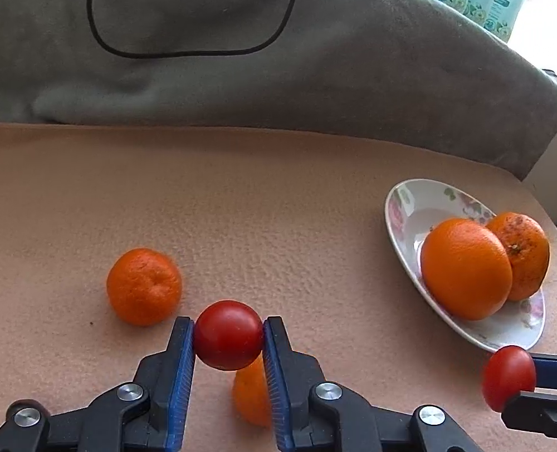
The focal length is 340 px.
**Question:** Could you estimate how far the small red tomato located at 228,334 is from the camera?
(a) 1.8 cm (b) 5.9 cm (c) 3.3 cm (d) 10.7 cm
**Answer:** d

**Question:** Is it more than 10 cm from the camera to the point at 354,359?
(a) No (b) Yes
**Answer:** b

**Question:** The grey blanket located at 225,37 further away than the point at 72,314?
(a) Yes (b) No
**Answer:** a

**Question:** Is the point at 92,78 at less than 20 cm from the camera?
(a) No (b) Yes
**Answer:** a

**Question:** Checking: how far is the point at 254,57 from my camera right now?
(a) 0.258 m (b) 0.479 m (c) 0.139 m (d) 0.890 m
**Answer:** a

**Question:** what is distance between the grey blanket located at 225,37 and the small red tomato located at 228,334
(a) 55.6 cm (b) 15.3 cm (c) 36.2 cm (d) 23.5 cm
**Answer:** d

